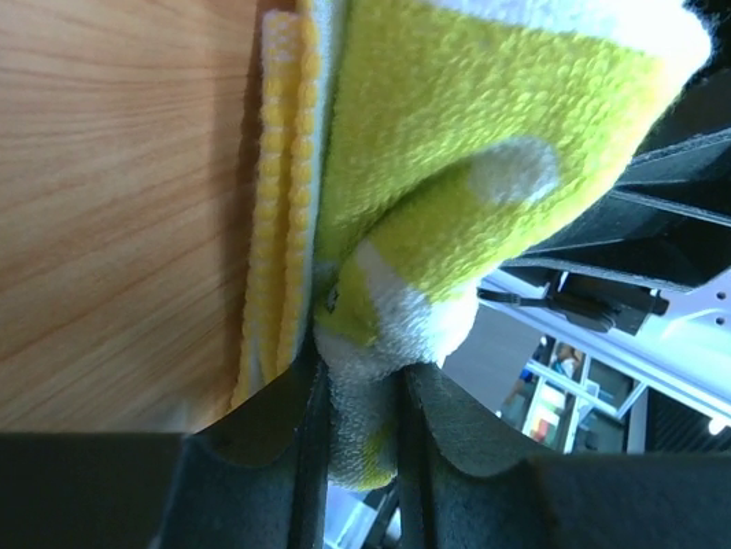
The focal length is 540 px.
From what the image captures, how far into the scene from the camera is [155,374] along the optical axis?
0.098 meters

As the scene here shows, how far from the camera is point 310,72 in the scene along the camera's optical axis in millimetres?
77

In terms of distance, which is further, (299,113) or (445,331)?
(445,331)

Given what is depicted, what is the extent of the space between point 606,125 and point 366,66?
0.113 feet

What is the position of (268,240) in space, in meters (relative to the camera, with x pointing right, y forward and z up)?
(-0.018, 0.098, 0.006)

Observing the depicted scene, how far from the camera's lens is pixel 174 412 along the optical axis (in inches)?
4.41

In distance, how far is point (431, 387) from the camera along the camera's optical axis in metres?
0.101

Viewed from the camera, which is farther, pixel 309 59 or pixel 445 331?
pixel 445 331

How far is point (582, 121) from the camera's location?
0.240 feet

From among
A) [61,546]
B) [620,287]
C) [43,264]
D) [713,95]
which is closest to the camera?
[61,546]

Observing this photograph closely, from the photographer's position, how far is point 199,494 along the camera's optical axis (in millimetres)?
35

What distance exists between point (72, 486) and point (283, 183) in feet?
0.213

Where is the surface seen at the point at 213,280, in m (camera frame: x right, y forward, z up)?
(-0.029, 0.101, -0.001)

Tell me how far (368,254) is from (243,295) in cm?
3.3

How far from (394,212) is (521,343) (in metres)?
2.606

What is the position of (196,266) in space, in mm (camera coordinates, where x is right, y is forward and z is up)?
(-29, 93, 1)

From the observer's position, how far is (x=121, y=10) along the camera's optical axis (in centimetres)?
5.6

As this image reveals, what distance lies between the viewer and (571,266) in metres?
0.139

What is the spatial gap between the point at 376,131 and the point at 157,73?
3.1cm

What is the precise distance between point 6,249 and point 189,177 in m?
0.029

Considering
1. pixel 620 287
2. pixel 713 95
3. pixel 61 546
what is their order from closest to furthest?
1. pixel 61 546
2. pixel 713 95
3. pixel 620 287

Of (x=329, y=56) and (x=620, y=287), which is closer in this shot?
(x=329, y=56)

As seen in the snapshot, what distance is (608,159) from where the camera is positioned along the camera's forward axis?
0.077 m
